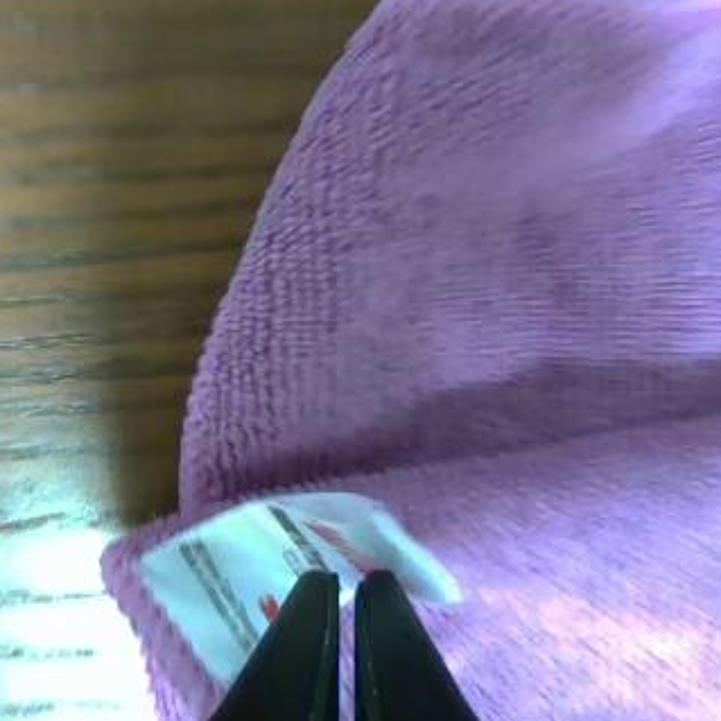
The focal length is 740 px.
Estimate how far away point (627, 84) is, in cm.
10.3
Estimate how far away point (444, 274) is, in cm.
10.7
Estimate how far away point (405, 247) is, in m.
0.106
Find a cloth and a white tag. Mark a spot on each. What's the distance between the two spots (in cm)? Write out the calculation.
Cloth: pixel (640, 313), depth ≈ 10.9 cm
White tag: pixel (218, 572), depth ≈ 10.2 cm
Difference across the image ≈ 7.2 cm
Depth difference = 10.9 - 10.2 = 0.7 cm
Distance = sqrt(difference across the image^2 + depth difference^2) = sqrt(7.2^2 + 0.7^2) = 7.2 cm
